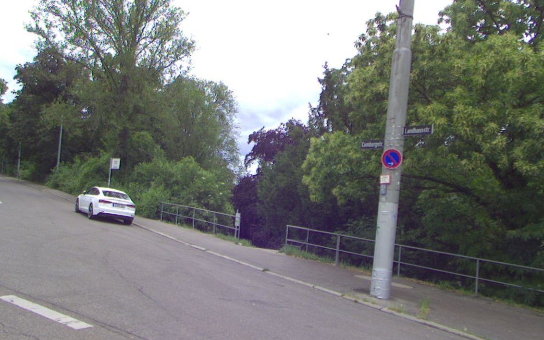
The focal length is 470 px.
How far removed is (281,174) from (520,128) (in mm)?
12601

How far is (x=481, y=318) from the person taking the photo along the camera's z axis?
941cm

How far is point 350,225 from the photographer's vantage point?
58.0 ft

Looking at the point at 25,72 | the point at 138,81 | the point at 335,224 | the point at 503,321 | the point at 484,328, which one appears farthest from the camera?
the point at 25,72

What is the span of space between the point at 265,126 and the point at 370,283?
3995 cm

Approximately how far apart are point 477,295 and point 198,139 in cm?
2932

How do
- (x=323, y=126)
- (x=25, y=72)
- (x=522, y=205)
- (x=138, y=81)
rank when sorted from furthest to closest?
(x=25, y=72) > (x=138, y=81) > (x=323, y=126) > (x=522, y=205)

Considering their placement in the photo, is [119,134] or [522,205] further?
[119,134]

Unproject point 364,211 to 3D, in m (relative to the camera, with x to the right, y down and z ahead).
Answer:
(3.70, 1.61, 19.28)

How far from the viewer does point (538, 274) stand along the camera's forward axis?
12043 millimetres

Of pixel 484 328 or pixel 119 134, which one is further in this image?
pixel 119 134

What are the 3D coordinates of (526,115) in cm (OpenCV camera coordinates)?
(523, -108, 1018)

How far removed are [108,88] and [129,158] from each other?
5.81m

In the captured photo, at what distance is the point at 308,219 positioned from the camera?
2112 cm

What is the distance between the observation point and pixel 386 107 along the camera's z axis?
41.7 ft

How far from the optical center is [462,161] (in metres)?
10.8

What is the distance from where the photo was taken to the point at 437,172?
15.8m

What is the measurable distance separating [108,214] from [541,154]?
15.4 meters

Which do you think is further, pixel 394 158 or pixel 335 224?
pixel 335 224

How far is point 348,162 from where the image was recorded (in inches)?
511

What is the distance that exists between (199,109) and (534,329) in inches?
1347

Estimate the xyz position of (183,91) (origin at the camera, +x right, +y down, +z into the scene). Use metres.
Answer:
(-7.73, -6.55, 41.21)

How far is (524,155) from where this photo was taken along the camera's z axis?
374 inches
